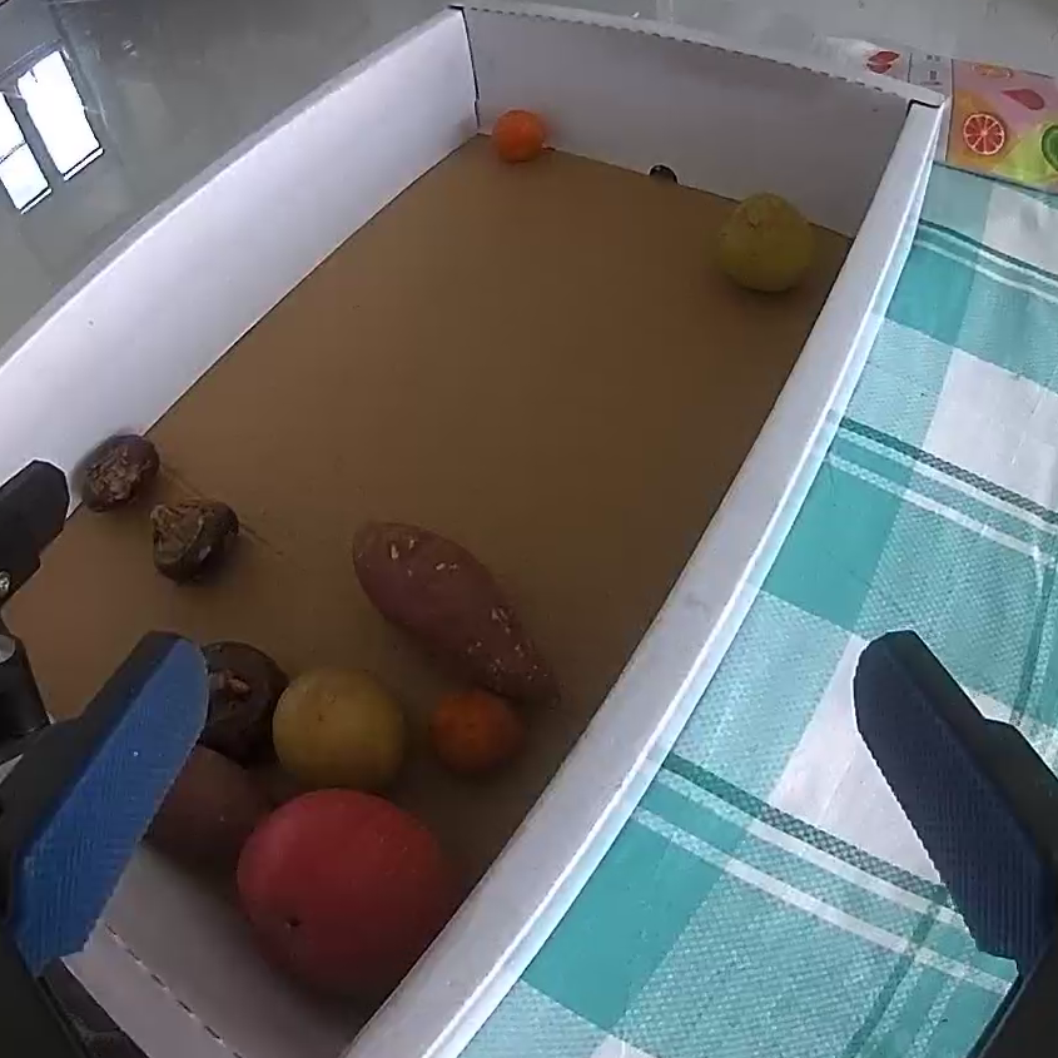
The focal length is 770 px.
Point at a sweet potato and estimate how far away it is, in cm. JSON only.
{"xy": [413, 574], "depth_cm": 27.4}
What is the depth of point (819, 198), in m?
0.396
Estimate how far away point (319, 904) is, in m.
0.181
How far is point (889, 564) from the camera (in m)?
0.291
